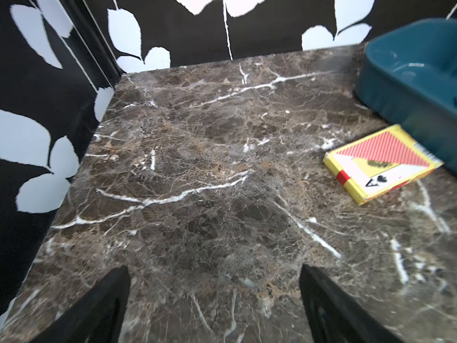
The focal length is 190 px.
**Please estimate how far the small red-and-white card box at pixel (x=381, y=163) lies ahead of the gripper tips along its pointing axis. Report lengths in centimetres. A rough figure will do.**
~14 centimetres.

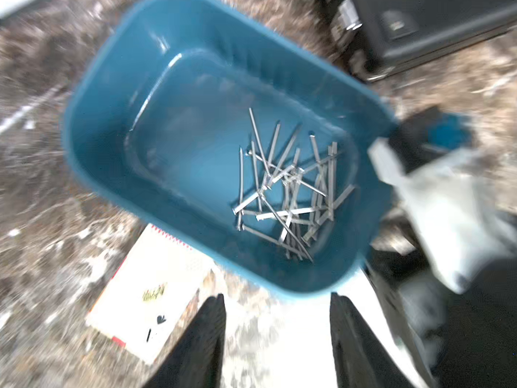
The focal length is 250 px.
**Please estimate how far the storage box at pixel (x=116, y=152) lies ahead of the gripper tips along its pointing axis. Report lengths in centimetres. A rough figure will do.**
~14 centimetres.

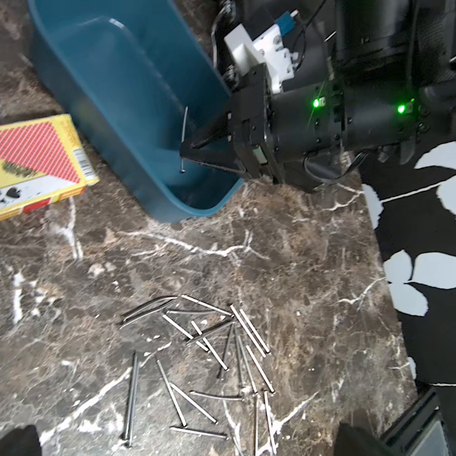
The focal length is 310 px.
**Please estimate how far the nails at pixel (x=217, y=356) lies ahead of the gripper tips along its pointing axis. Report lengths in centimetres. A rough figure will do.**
~21 centimetres.

